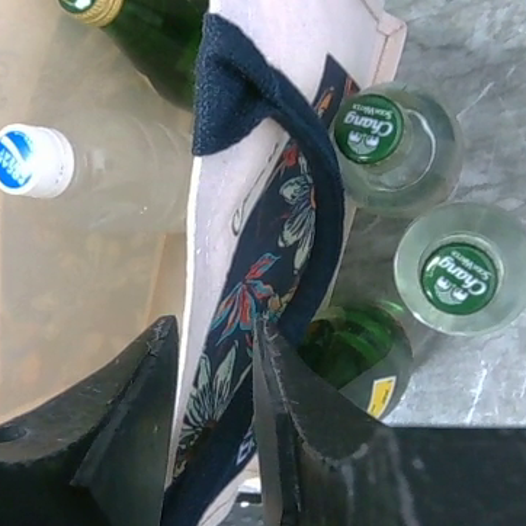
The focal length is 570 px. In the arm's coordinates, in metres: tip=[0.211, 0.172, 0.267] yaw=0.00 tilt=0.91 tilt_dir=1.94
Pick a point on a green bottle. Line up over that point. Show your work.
Green bottle: pixel (153, 21)
Going straight down, the gripper lands at: (393, 270)
Gap right in the image ~ -0.093 m
Gap up in the image ~ 0.131 m
Image right, in the arm's axes = (cos(yaw), sin(yaw)) = (cos(0.00), sin(0.00)) = (1.000, 0.000)
Image up, in the arm's axes = (-sin(yaw), cos(yaw)) = (0.000, 1.000)
Move = gap right * image right + gap up * image up = -0.093 * (1.000, 0.000) + 0.131 * (0.000, 1.000) = (-0.093, 0.131) m
Target = tip + move = (0.211, 0.172) + (-0.093, 0.131) = (0.118, 0.303) m
Length of the move = sqrt((-0.093)**2 + 0.131**2) = 0.161 m
Lined up to begin with (within 0.02 m)? 0.161 >= 0.02, so no
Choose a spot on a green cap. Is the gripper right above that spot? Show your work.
Green cap: pixel (459, 272)
Going straight down, the gripper lands at: (393, 270)
Gap right in the image ~ 0.053 m
Gap up in the image ~ 0.011 m
Image right, in the arm's axes = (cos(yaw), sin(yaw)) = (cos(0.00), sin(0.00)) = (1.000, 0.000)
Image up, in the arm's axes = (-sin(yaw), cos(yaw)) = (0.000, 1.000)
Move = gap right * image right + gap up * image up = 0.053 * (1.000, 0.000) + 0.011 * (0.000, 1.000) = (0.053, 0.011) m
Target = tip + move = (0.211, 0.172) + (0.053, 0.011) = (0.264, 0.183) m
Length of the move = sqrt(0.053**2 + 0.011**2) = 0.054 m
Lined up (within 0.02 m)? 0.054 >= 0.02, so no
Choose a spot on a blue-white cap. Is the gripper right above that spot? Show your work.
Blue-white cap: pixel (29, 156)
Going straight down, the gripper lands at: (393, 270)
Gap right in the image ~ -0.112 m
Gap up in the image ~ 0.057 m
Image right, in the arm's axes = (cos(yaw), sin(yaw)) = (cos(0.00), sin(0.00)) = (1.000, 0.000)
Image up, in the arm's axes = (-sin(yaw), cos(yaw)) = (0.000, 1.000)
Move = gap right * image right + gap up * image up = -0.112 * (1.000, 0.000) + 0.057 * (0.000, 1.000) = (-0.112, 0.057) m
Target = tip + move = (0.211, 0.172) + (-0.112, 0.057) = (0.099, 0.229) m
Length of the move = sqrt((-0.112)**2 + 0.057**2) = 0.126 m
Lined up (within 0.02 m)? 0.126 >= 0.02, so no
